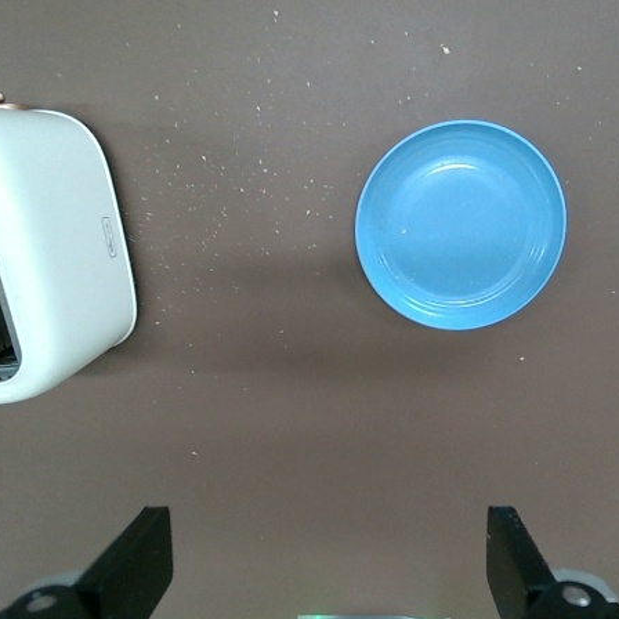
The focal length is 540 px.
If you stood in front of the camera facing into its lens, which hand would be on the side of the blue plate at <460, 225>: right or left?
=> Left
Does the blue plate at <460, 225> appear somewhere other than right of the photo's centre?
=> No
